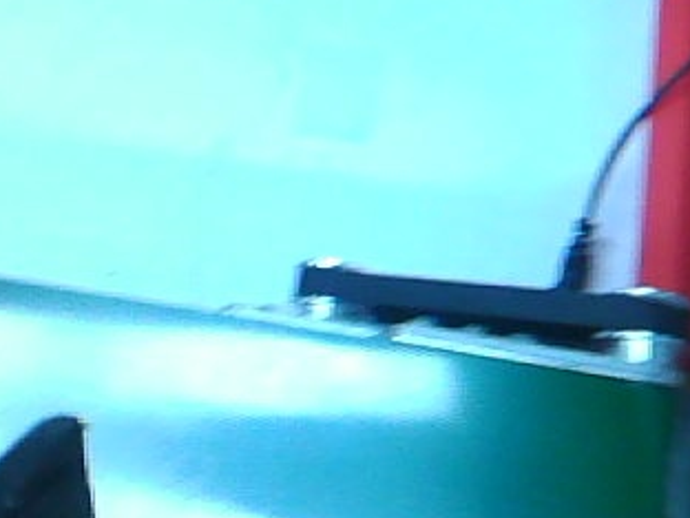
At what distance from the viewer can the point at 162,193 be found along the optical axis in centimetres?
40.0

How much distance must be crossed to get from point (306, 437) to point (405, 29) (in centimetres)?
18.1

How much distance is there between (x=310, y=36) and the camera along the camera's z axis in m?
0.42

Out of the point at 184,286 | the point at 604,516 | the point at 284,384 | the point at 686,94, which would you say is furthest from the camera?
the point at 184,286

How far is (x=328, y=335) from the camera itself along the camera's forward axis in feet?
1.00

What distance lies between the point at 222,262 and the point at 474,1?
5.47 inches

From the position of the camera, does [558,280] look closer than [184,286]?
Yes

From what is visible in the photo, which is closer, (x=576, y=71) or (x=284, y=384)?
(x=284, y=384)

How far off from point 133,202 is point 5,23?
10.0 centimetres

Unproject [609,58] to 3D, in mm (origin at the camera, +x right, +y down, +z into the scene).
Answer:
(98, -74, 397)

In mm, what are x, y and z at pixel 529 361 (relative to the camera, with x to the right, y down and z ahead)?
(50, 28, 296)

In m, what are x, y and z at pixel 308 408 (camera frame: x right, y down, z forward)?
(-0.010, 0.040, 0.299)

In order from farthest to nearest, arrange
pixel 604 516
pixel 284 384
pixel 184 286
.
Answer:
pixel 184 286, pixel 284 384, pixel 604 516

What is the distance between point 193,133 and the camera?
407 mm

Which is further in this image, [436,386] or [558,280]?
[558,280]

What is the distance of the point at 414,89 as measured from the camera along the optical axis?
0.40 meters

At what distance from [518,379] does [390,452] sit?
40mm

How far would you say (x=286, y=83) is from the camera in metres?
0.41

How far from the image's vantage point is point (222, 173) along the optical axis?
401mm

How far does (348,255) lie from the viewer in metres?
0.38

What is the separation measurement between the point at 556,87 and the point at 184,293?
0.505 ft

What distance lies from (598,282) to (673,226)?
0.04 metres

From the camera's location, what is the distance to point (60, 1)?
435 millimetres
